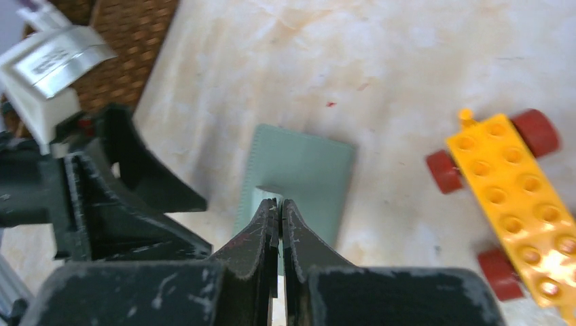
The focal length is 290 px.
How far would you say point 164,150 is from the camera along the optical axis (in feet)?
1.13

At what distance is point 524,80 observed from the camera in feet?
0.58

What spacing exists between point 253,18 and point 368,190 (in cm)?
20.7

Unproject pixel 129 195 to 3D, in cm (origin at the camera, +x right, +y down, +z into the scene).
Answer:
(-10.1, 1.9, 18.6)

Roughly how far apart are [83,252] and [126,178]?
0.10m

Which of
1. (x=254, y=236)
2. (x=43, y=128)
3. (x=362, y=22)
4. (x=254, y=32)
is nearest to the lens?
(x=254, y=236)

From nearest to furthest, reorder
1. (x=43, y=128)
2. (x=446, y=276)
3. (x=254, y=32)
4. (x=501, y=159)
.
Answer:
(x=446, y=276), (x=501, y=159), (x=43, y=128), (x=254, y=32)

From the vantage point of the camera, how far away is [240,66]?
0.975ft

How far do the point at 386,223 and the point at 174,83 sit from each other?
285mm

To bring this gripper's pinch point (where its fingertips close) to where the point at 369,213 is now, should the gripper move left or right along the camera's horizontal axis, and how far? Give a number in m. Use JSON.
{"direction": "right", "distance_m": 0.064}

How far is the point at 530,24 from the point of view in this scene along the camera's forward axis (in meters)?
0.18

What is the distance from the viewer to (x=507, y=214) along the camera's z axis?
151 millimetres

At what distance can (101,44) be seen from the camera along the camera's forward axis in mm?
186

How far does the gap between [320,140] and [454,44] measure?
0.11 m

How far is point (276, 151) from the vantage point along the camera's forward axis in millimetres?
234

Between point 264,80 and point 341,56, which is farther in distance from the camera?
point 264,80

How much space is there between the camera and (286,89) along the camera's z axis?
265mm

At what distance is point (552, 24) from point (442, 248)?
0.15 metres

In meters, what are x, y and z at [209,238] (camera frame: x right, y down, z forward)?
(-0.079, 0.073, 0.295)

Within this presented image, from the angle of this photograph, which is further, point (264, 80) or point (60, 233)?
point (264, 80)

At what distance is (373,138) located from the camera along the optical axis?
0.724 feet

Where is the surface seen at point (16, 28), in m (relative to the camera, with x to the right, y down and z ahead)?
(-0.514, -0.259, 0.552)

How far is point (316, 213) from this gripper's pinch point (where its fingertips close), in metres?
0.08

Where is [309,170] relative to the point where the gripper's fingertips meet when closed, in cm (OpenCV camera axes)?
(2.0, -1.6, 7.7)

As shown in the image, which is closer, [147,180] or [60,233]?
[60,233]

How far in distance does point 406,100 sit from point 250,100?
0.470ft

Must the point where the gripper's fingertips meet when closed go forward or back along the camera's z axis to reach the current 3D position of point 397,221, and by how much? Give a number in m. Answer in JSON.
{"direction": "forward", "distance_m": 0.057}
